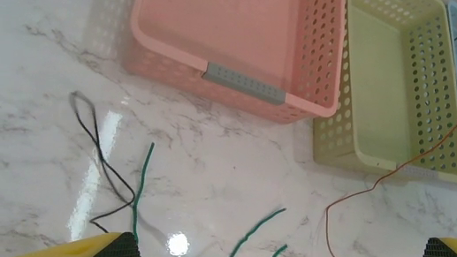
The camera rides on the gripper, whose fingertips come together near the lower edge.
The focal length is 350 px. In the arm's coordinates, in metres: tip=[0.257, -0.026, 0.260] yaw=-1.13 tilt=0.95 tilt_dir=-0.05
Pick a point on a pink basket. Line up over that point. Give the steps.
Pink basket: at (237, 24)
Spot straight below the gripper: (123, 249)
Offset right in the image ≈ 0.091 m
Offset up in the image ≈ 0.260 m
Image right, in the arm's axes = (cos(yaw), sin(yaw)) = (cos(-1.13), sin(-1.13)) = (0.427, -0.904)
Image up, in the arm's axes = (-sin(yaw), cos(yaw)) = (0.904, 0.427)
Move = offset right × image right + offset up × image up = 0.091 × (0.427, -0.904) + 0.260 × (0.904, 0.427) = (0.274, 0.029) m
Target = tip + move = (0.257, -0.026) + (0.274, 0.029) = (0.531, 0.003) m
Distance to move = √(0.274² + 0.029²) = 0.276 m
Lined up before moving (within 0.02 m)? 0.276 ≥ 0.02, so no
